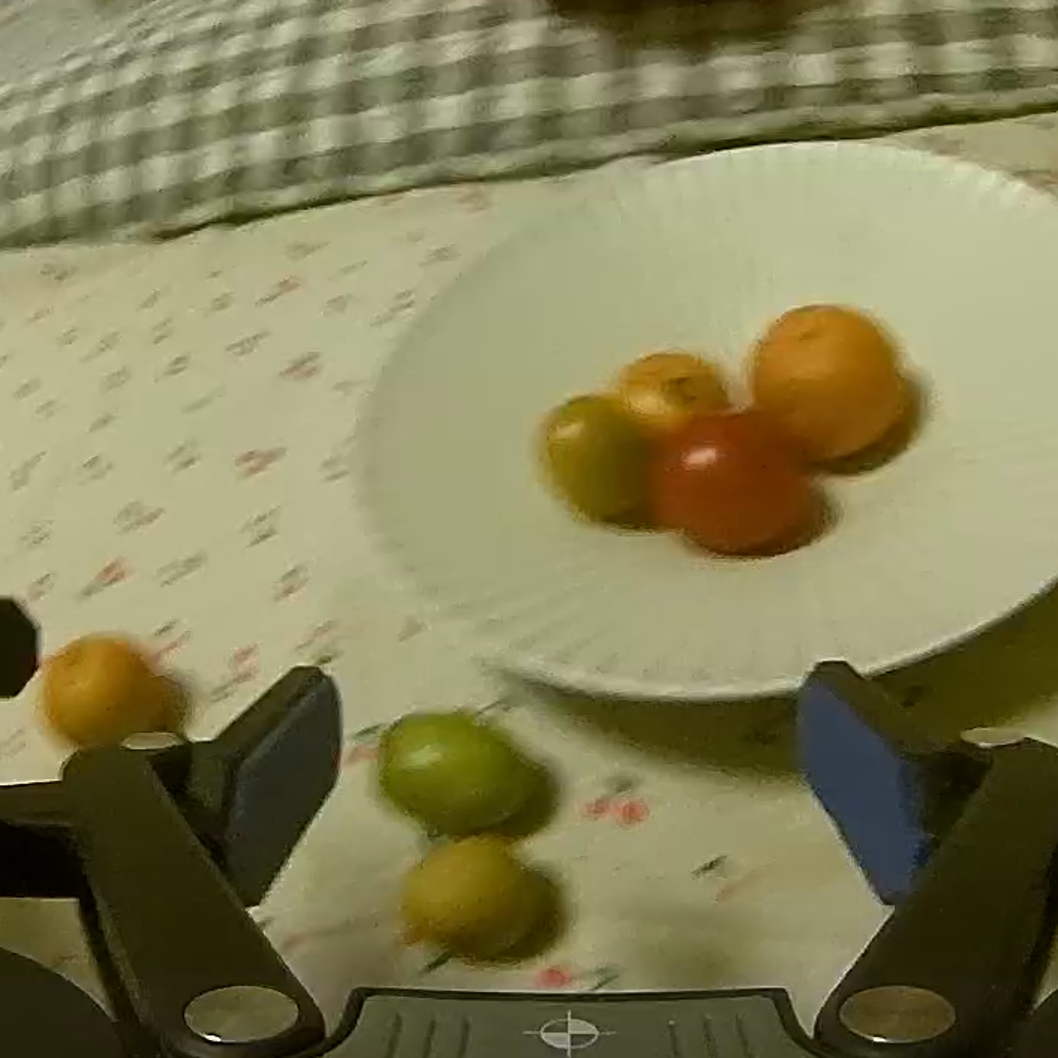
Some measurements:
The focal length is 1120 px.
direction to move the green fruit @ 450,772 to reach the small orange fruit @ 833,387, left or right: right
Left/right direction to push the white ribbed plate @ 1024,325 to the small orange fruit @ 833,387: left.
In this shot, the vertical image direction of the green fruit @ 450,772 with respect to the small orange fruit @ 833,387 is down.
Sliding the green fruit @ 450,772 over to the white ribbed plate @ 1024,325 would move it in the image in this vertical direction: up.
